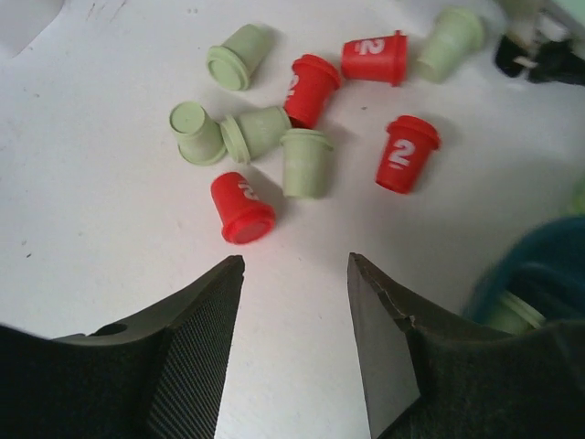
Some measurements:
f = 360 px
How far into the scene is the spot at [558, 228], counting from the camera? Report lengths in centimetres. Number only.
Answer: 16.7
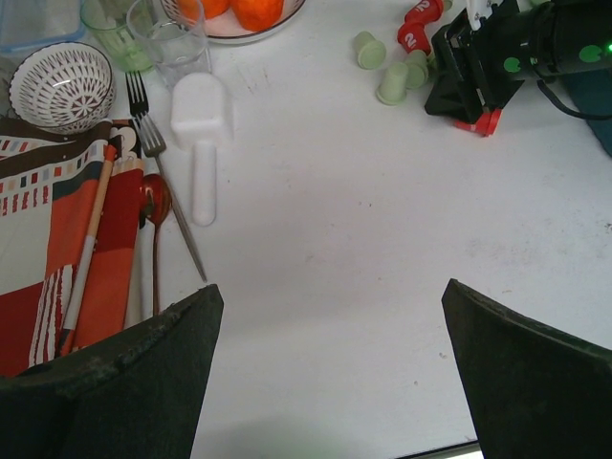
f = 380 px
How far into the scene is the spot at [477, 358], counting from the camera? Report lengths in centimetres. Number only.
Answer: 10.7
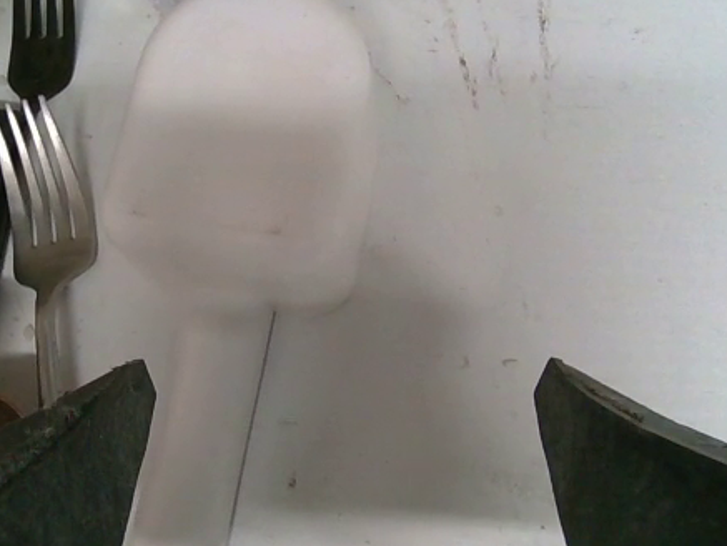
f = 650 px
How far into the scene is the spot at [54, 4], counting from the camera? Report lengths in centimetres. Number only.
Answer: 21.7
